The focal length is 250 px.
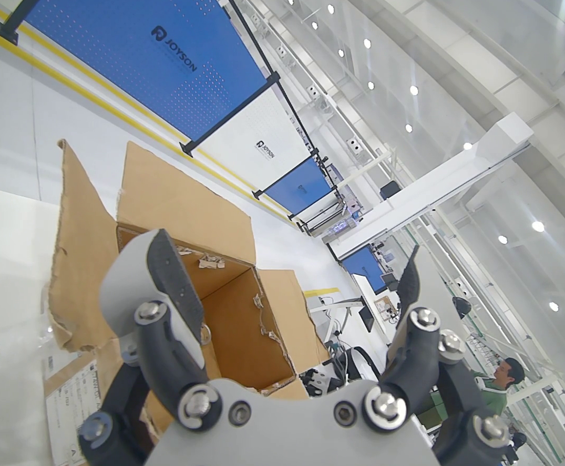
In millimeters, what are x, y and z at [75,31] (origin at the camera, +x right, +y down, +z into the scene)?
(-1270, -1229, 1469)

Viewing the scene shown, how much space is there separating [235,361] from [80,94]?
6.752 ft

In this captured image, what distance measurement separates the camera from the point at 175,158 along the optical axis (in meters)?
2.348

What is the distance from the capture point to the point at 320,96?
651.6cm

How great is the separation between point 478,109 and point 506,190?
1917 millimetres

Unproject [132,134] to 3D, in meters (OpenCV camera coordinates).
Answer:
(-1.152, -0.756, 1.929)

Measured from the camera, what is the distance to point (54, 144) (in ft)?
4.134

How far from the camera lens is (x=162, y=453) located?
0.054 meters

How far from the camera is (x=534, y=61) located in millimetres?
4015

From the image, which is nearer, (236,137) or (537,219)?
(236,137)

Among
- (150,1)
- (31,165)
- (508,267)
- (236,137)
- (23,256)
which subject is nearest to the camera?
(23,256)

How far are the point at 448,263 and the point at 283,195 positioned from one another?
5538 mm

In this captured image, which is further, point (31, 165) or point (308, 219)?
point (308, 219)

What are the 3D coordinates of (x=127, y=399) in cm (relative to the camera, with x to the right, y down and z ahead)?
(-4.9, 5.2, 7.6)

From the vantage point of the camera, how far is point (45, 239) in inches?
14.49

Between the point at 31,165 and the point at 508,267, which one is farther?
the point at 508,267

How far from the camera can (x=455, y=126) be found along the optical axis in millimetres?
5561

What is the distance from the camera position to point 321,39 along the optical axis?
7.295 m

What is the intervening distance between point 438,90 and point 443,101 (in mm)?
286

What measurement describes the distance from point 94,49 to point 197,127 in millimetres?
979

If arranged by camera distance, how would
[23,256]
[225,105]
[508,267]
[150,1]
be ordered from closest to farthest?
[23,256] → [150,1] → [225,105] → [508,267]

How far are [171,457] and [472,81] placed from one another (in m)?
6.967

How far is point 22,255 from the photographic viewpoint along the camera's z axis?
33.0cm
